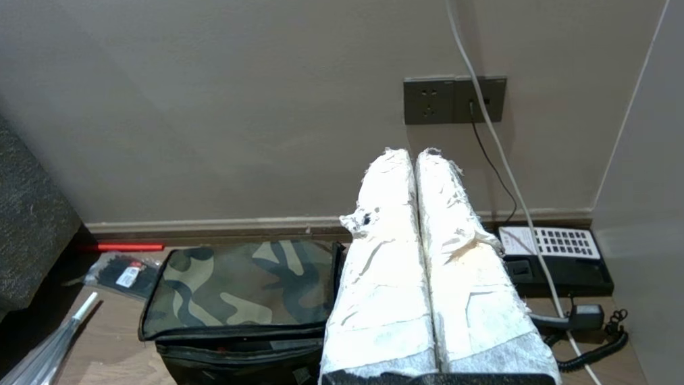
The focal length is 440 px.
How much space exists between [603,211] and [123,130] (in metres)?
0.990

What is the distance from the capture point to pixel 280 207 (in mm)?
1003

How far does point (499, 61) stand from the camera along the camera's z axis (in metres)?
0.718

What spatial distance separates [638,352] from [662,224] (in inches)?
9.99

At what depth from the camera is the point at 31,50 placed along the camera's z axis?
79.0 centimetres

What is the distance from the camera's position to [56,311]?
99.4cm

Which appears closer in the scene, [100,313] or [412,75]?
[412,75]

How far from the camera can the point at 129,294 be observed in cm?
101.0

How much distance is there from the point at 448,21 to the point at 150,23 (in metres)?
0.482

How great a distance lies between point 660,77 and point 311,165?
0.637 m

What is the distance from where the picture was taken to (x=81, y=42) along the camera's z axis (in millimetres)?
771

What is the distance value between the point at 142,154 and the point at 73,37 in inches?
9.80

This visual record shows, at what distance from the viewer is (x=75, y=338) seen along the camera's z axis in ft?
3.104

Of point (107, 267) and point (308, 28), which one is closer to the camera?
point (308, 28)

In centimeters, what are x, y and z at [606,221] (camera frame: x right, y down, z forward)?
(54.7, 5.9, 86.0)

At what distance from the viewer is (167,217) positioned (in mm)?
1057

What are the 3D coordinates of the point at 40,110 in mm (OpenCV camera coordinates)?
(-575, -157, 878)

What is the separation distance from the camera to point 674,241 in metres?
0.632

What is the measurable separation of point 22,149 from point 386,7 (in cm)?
75.7

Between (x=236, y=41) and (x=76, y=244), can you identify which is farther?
(x=76, y=244)

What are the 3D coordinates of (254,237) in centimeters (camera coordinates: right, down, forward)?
(-20.4, 10.7, 105.7)
